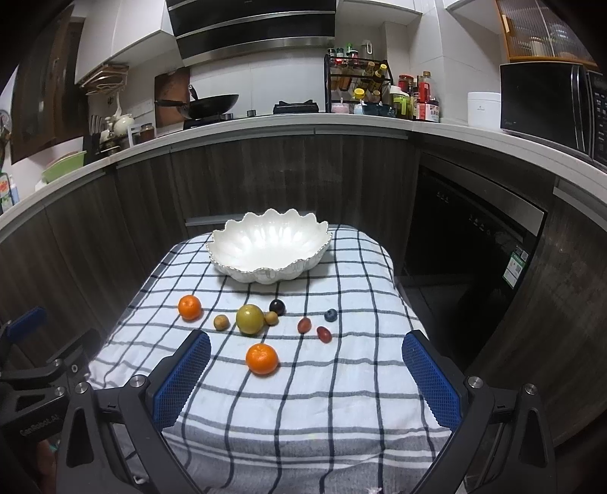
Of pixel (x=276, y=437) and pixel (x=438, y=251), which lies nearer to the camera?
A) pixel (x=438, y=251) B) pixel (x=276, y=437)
B)
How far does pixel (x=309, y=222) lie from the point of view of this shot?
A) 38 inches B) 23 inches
B)
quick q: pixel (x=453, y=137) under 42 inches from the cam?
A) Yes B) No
A)
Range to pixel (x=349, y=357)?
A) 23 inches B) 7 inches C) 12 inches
C)
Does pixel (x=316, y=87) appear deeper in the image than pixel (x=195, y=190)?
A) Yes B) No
A)
